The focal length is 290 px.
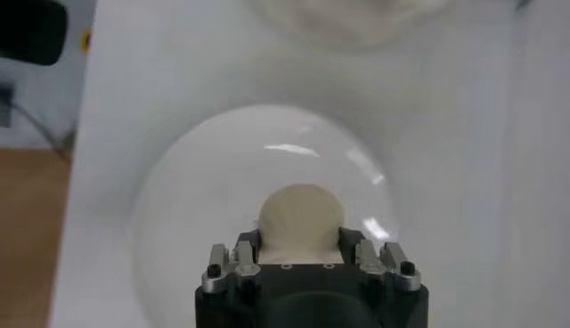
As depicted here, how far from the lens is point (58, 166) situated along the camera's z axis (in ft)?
3.170

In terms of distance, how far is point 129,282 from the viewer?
320mm

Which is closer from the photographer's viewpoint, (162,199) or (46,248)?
(162,199)

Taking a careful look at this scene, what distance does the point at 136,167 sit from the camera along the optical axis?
12.77 inches

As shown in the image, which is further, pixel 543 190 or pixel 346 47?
pixel 543 190

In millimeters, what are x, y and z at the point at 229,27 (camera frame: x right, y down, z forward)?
(-70, -172, 354)

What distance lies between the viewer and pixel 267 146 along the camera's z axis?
1.151 feet

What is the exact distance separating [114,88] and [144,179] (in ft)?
0.345

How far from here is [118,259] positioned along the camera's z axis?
0.317m

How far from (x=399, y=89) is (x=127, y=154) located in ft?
1.179

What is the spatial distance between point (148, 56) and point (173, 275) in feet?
0.811

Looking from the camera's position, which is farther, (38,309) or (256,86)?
(38,309)

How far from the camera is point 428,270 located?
0.418m

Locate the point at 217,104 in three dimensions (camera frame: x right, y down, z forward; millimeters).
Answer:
(-82, -77, 348)

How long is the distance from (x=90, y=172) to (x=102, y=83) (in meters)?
0.098

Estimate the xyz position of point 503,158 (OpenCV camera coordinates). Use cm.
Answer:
(33.9, -1.8, 45.5)

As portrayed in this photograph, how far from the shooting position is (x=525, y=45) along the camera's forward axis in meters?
0.467

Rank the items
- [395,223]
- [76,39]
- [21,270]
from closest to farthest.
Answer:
[395,223]
[76,39]
[21,270]

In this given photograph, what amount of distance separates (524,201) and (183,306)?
1.715ft

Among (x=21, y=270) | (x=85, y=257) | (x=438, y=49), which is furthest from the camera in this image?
(x=21, y=270)

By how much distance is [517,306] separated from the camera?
45.9cm

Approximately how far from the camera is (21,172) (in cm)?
94.1

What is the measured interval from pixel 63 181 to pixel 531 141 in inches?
49.14
